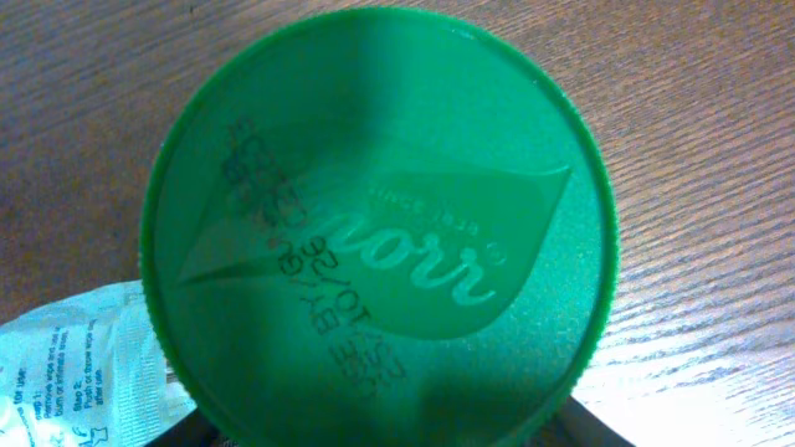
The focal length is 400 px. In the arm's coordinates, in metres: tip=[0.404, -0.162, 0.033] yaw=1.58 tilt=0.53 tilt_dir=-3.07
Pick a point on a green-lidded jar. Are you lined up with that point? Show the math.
Green-lidded jar: pixel (379, 236)
Where the gripper would land: (392, 370)
Offset right in the image ~ -0.001 m
Offset up in the image ~ 0.029 m
Image right, in the arm's axes = (cos(yaw), sin(yaw)) = (cos(1.58), sin(1.58)) = (-0.009, 1.000)
Image up, in the arm's axes = (-sin(yaw), cos(yaw)) = (-1.000, -0.009)
Move = offset right * image right + offset up * image up = -0.001 * (-0.009, 1.000) + 0.029 * (-1.000, -0.009) = (-0.029, -0.001) m
Goal = tip + move = (0.404, -0.162) + (-0.029, -0.001) = (0.375, -0.163) m
Length of the move = sqrt((-0.029)**2 + (-0.001)**2) = 0.029 m
Lined up (within 0.02 m)? 0.029 >= 0.02, so no
